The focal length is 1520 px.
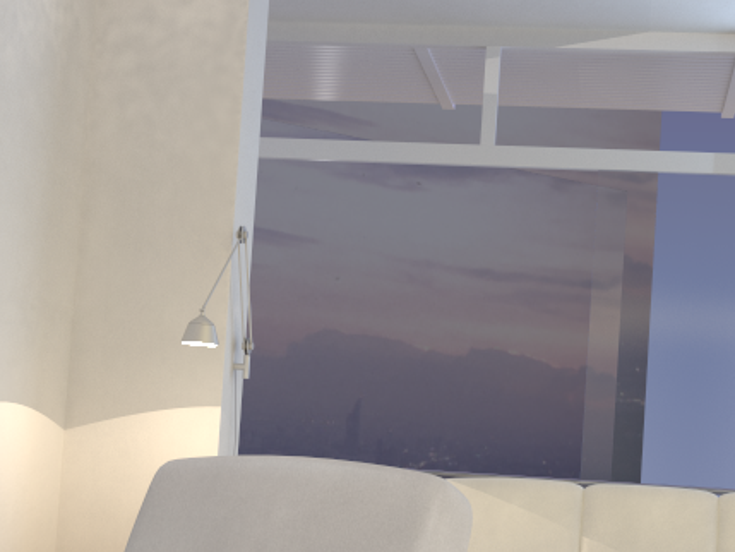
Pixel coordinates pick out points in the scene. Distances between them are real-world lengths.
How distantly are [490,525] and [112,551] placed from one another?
1682 mm

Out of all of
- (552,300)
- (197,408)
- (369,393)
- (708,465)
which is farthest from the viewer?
(552,300)

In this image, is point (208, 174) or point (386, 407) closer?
point (208, 174)

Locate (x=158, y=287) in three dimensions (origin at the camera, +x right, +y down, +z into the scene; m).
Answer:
(-0.93, 0.05, 6.82)

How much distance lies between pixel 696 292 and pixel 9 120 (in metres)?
4.46

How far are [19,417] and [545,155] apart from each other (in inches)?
160

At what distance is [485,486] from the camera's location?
258 inches

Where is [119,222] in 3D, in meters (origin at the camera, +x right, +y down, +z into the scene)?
(-1.11, -0.24, 6.89)

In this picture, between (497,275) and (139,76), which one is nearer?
(139,76)

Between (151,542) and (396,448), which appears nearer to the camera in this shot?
(151,542)

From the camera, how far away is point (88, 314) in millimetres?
6854

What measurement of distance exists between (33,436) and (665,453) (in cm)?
402

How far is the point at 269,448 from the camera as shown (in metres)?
13.9

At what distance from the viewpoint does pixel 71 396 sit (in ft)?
22.4

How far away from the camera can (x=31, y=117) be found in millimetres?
6357

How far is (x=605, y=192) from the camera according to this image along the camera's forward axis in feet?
30.0

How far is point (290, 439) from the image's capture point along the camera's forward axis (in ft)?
45.9

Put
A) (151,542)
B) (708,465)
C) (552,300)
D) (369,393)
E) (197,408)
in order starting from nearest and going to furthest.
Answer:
(151,542)
(197,408)
(708,465)
(369,393)
(552,300)

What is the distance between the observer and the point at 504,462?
15.2 m

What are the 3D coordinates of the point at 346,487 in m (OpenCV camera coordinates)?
(-0.04, 0.38, 2.69)

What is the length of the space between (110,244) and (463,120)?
923 cm

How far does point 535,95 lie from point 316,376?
453cm

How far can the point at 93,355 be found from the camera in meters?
6.82
